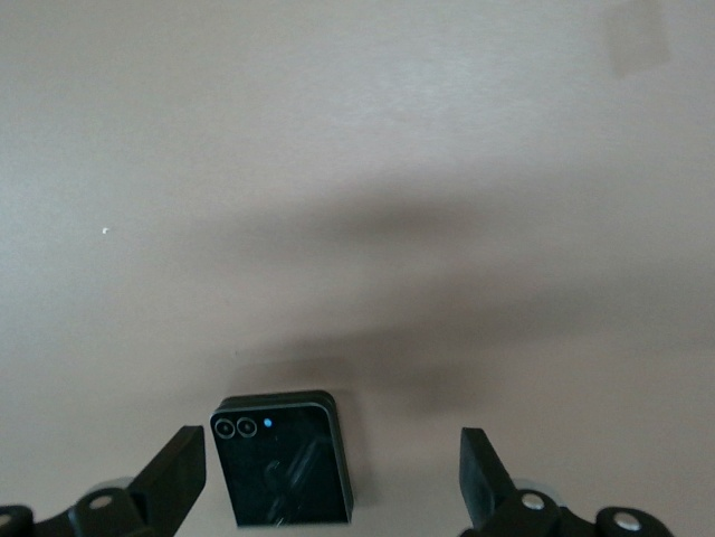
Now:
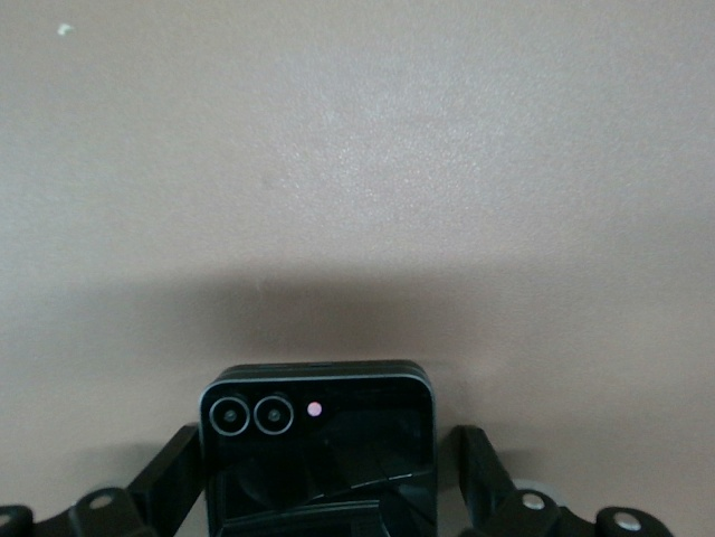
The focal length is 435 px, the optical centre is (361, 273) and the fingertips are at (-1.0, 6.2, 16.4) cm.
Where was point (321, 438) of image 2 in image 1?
[274, 437]
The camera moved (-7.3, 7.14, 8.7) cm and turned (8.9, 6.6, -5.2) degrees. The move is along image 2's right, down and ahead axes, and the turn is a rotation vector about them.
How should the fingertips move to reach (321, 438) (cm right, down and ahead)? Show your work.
Match in image 1: (274, 437)
Lens distortion: small
Corrected for the turn = (274, 437) rotated by (-8.9, -6.6, 5.2) degrees = (192, 515)
Shift in x = 192 - 321 = -129 px
Pixels from centre = 192 - 361 = -169 px
Depth = (focal length · move right - pixels from centre · move ahead) / shift = (435 · (-7.3) - (-169) · 8.7) / (-129) = (-3175.5 - (-1470.3)) / (-129) = -1705.2 / (-129) = 13.2 cm
Right of the camera = (x - centre x) · depth / focal length = (321 - 361) · 13.2 / 435 = -1.2 cm
Down from the camera = (y - centre y) · depth / focal length = (438 - 273) · 13.2 / 435 = 5.0 cm
Offset = (right, down, depth) - fingertips = (-1.2, 5.0, 13.2) - (-1.0, 6.2, 16.4) = (-0.2, -1.2, -3.2) cm
Between the fingers? maybe
